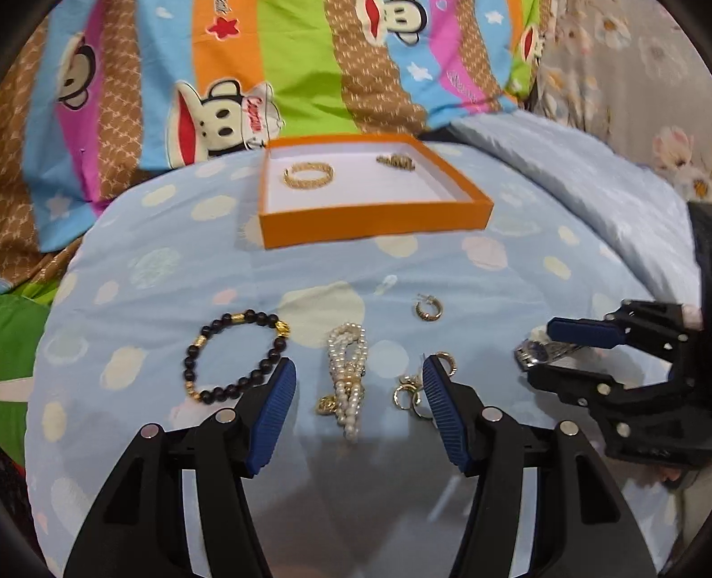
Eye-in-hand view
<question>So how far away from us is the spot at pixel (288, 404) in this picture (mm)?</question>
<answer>109</answer>
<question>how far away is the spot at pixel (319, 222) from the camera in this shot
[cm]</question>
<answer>20.3</answer>
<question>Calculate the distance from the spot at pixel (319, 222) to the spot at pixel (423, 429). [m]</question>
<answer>0.157</answer>
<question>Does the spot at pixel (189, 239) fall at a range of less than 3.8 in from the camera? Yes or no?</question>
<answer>No</answer>
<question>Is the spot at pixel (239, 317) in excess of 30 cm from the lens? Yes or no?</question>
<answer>No</answer>
